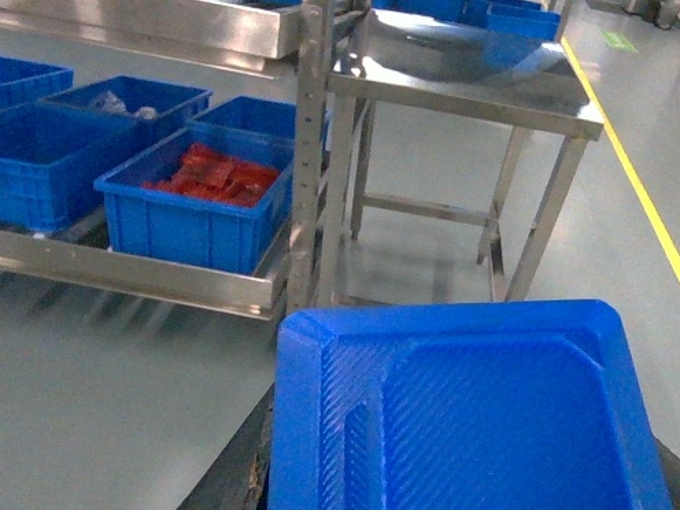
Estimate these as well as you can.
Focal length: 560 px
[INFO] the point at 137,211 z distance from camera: 121 centimeters
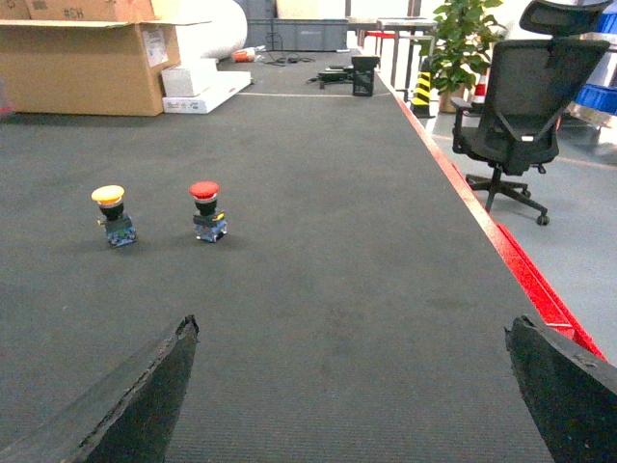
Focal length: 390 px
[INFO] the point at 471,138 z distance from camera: 216 centimeters
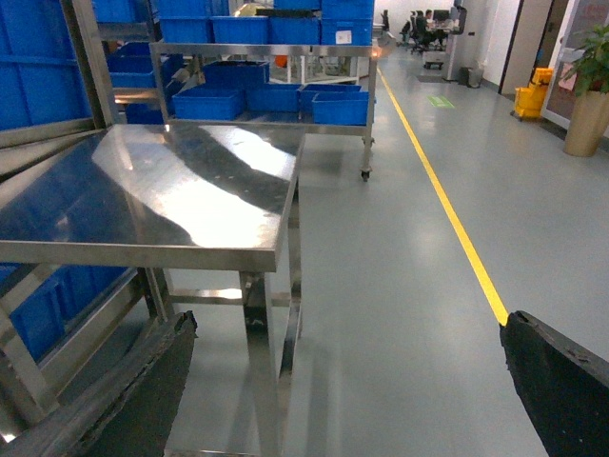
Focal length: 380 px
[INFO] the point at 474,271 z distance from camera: 182 centimeters
